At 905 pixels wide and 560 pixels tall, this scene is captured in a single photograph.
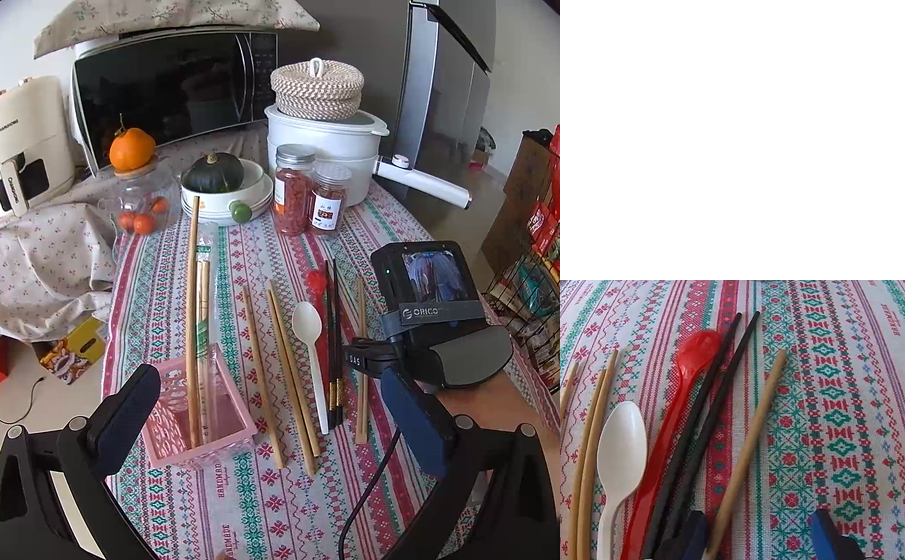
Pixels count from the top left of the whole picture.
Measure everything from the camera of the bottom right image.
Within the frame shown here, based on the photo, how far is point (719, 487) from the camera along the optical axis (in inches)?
4.94

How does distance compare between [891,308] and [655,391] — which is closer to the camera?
[655,391]

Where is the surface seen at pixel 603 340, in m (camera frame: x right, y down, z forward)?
(-0.111, -0.070, 0.187)

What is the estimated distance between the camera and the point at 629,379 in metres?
0.163

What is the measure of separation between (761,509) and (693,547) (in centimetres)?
4.1

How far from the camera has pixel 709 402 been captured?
149 millimetres

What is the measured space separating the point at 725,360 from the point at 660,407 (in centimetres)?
5.2

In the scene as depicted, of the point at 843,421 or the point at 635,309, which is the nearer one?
the point at 843,421

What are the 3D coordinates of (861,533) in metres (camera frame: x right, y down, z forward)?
(0.065, 0.057, 0.105)

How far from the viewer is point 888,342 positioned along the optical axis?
0.525 feet

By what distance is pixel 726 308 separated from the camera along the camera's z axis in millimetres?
187

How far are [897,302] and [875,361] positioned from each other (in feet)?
0.321

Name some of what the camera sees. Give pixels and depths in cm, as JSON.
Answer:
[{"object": "red spoon", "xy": [661, 445], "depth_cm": 13.7}]

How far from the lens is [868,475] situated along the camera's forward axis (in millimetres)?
118

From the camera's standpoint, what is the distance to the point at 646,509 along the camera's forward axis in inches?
4.79

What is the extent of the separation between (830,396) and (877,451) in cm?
4.4

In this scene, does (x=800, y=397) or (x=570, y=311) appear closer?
(x=800, y=397)

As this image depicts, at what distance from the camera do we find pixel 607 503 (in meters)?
0.117
